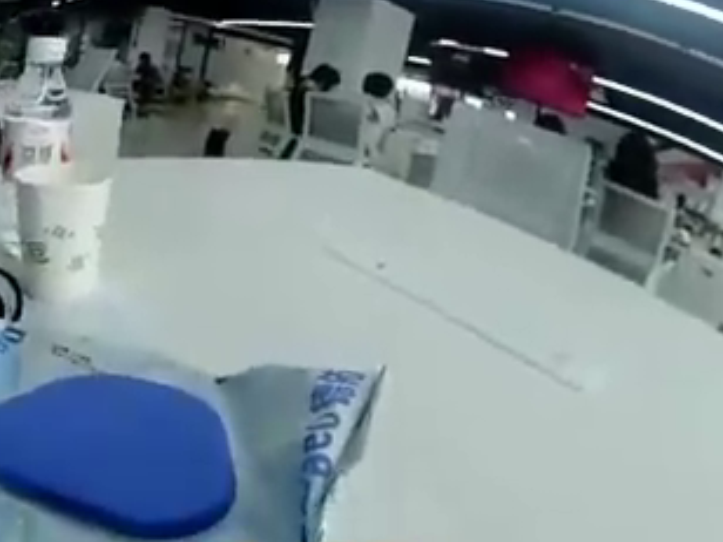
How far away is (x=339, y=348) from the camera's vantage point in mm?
338

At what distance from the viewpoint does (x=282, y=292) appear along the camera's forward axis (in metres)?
0.403

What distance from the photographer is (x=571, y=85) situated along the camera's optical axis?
10.186ft

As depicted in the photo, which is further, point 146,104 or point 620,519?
point 146,104

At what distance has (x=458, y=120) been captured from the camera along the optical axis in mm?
1530

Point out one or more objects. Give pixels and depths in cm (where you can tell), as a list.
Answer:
- water bottle (41, 111)
- paper cup (66, 233): 27.2 cm

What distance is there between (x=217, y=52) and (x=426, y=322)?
17.015 feet

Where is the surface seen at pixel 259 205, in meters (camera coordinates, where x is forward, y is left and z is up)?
(0.645, 0.133, 0.088)

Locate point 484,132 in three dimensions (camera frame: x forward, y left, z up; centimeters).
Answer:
(150.7, -39.3, 44.1)

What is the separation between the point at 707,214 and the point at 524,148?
146.33 inches

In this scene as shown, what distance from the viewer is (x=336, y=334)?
358 mm

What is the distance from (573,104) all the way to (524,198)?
7.029ft

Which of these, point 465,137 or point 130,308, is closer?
point 130,308

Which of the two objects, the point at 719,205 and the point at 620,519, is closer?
the point at 620,519

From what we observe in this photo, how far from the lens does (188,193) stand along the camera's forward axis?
62.2 cm

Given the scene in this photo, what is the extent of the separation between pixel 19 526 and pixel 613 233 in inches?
105.44

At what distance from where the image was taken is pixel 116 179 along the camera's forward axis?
62.0cm

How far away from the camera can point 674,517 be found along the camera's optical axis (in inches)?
9.60
